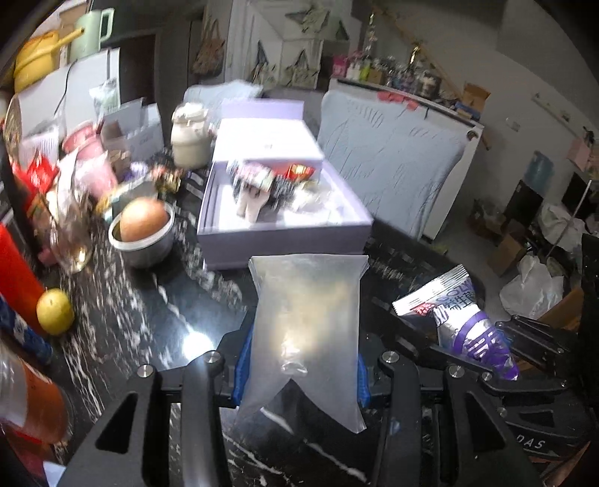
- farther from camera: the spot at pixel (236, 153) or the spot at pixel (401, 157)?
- the spot at pixel (401, 157)
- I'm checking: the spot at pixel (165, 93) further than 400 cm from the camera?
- no
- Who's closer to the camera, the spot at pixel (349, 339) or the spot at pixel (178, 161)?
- the spot at pixel (349, 339)
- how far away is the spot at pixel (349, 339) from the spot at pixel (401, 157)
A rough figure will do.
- ~61 cm
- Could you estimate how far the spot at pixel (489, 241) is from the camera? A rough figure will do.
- ~182 cm
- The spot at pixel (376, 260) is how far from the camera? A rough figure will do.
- ~33 cm
